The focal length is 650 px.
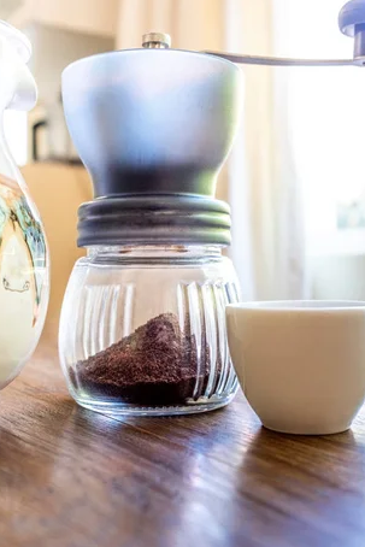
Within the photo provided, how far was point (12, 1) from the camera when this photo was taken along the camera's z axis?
2451 millimetres

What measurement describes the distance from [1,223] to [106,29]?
1.77 metres

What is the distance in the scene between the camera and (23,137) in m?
2.58

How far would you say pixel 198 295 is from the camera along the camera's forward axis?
1.65 ft

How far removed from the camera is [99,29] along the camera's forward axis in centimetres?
199

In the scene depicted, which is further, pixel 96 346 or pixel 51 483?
pixel 96 346

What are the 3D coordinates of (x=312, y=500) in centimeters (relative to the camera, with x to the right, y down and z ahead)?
(6, 10, 29)

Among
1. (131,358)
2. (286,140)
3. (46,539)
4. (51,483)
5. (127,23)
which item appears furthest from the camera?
(127,23)

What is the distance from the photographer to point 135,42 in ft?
5.97

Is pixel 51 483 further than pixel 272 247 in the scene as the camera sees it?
No

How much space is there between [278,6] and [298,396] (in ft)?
3.88

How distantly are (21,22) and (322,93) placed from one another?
1051 millimetres

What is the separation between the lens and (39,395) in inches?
20.4

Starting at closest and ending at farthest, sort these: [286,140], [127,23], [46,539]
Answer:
[46,539]
[286,140]
[127,23]

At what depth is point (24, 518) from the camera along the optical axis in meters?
0.27

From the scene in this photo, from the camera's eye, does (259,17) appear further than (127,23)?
No

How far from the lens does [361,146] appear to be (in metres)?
1.39

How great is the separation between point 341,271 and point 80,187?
3.02 ft

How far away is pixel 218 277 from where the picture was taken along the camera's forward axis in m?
0.52

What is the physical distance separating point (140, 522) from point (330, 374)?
0.16 metres

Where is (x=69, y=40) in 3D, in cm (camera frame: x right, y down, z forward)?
(-36, -73, 203)

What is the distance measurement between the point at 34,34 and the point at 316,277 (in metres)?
1.15

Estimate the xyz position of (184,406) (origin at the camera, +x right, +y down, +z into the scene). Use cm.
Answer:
(0, 9, 46)
